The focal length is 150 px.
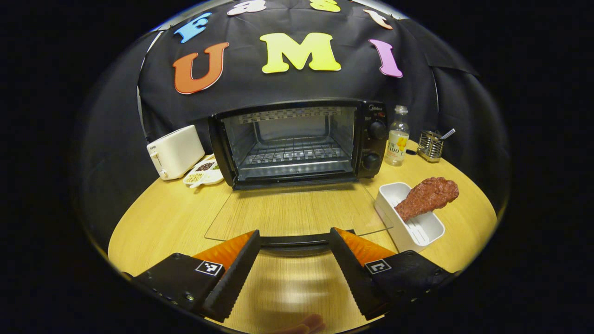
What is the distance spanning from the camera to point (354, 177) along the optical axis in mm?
291

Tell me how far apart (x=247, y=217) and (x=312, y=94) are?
1.718 feet

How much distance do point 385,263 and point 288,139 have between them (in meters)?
0.458

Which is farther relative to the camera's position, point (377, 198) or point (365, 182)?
point (365, 182)

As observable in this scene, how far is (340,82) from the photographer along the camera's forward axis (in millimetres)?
476

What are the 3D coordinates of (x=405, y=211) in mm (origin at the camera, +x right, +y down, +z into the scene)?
(168, 73, 173)

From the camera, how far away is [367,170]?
0.279 meters

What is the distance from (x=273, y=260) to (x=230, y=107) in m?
0.598

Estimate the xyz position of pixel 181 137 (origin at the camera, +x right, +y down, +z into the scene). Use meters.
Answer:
(-0.386, -0.123, 0.384)

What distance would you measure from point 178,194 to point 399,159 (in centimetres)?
61.6

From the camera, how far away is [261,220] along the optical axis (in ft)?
0.782

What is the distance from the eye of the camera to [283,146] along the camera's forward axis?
1.381ft

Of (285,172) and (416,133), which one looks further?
(416,133)

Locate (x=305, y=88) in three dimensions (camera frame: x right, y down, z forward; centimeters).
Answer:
(4.0, -35.6, 49.5)

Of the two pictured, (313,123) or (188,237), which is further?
(313,123)

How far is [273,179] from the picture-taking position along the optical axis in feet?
0.981

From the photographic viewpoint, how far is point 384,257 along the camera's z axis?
7.4cm

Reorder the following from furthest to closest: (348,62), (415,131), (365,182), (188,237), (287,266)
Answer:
(415,131), (348,62), (365,182), (188,237), (287,266)

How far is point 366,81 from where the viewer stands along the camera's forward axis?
1.540ft

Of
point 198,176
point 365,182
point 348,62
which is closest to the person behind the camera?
point 365,182

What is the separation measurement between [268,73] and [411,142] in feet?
2.192

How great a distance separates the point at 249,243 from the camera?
0.111 metres

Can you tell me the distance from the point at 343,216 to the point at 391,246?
102mm
